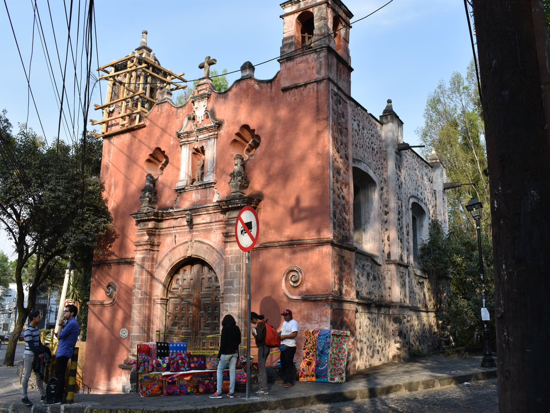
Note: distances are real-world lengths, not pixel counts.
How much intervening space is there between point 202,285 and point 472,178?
19.1 m

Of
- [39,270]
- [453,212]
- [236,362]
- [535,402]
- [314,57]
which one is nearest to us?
[535,402]

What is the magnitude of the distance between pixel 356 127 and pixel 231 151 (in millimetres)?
3495

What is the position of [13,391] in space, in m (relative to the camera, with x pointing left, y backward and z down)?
(5.78, -11.10, 4.09)

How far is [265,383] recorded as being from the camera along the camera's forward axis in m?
8.36

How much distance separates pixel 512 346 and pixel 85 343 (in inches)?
611

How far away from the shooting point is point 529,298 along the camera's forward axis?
8.42 feet

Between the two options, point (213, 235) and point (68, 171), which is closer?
point (213, 235)

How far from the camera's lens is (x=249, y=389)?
7406mm

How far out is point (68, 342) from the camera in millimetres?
8151

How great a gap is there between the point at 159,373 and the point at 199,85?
9.00 m

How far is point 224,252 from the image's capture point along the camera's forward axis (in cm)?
1289

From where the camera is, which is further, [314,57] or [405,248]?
[405,248]

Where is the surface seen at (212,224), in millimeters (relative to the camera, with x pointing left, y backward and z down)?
(1683, -13428, 485)

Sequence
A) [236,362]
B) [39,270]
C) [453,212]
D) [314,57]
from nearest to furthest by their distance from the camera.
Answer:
[236,362], [314,57], [39,270], [453,212]

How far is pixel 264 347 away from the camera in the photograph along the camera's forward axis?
28.7 feet

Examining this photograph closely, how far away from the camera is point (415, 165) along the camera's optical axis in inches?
694

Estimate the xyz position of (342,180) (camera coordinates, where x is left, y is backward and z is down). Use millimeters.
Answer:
(-1665, -12216, -652)

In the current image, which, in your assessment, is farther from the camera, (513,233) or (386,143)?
(386,143)

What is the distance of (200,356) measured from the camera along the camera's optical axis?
32.1 ft

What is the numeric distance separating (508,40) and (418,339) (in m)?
13.9

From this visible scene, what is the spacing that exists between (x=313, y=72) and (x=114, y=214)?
799cm

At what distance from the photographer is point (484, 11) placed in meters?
3.00
